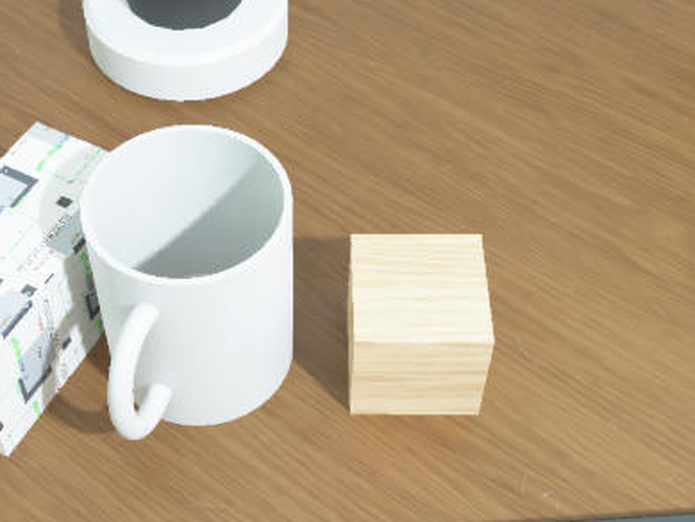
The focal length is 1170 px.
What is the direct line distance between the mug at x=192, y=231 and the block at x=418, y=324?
12.6 centimeters
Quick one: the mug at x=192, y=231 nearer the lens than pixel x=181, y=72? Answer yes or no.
yes
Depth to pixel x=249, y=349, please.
50.7 centimeters
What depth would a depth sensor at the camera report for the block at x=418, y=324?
50.7 centimeters
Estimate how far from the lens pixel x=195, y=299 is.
46.5 centimeters
